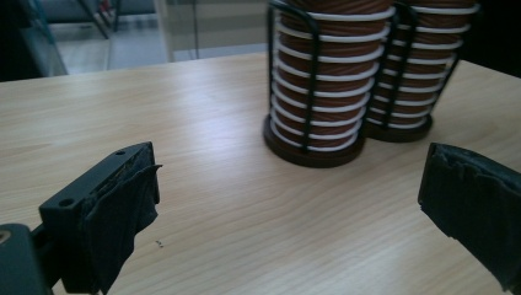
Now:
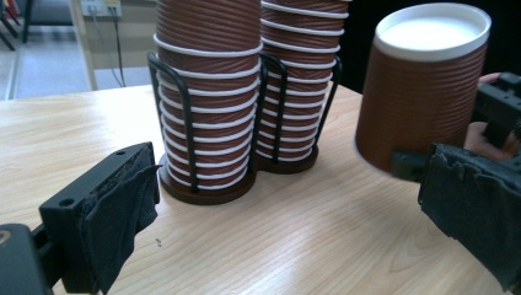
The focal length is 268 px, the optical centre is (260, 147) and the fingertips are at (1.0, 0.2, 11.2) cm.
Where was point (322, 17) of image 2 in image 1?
out of view
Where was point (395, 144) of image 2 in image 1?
out of view
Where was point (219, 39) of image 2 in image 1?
out of view
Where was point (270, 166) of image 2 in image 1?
[379, 133]
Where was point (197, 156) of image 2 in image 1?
[313, 113]
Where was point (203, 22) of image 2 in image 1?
out of view
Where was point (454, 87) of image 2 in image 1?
out of view
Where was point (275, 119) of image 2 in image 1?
[393, 79]
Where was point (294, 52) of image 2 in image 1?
out of view
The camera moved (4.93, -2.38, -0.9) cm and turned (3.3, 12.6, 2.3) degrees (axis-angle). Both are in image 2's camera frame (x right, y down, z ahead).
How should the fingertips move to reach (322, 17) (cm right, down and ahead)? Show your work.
In image 1: out of view, so can't triangulate
Depth ≈ 23.9 cm
Right of the camera = (x − centre x) × depth ÷ focal length = (322 − 260) × 23.9 ÷ 268 = 5.5 cm
Down from the camera = (y − centre y) × depth ÷ focal length = (17 − 147) × 23.9 ÷ 268 = -11.6 cm
Offset = (right, down, depth) − fingertips = (5.5, -11.6, 23.9) − (1.0, 0.2, 11.2) = (4.5, -11.8, 12.7) cm
Would the fingertips close on that exact spot? no
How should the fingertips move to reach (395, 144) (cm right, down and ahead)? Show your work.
In image 1: out of view, so can't triangulate
Depth ≈ 20.0 cm
Right of the camera = (x − centre x) × depth ÷ focal length = (395 − 260) × 20.0 ÷ 268 = 10.1 cm
Down from the camera = (y − centre y) × depth ÷ focal length = (144 − 147) × 20.0 ÷ 268 = -0.2 cm
Offset = (right, down, depth) − fingertips = (10.1, -0.2, 20.0) − (1.0, 0.2, 11.2) = (9.1, -0.4, 8.8) cm
Would the fingertips close on that exact spot? no
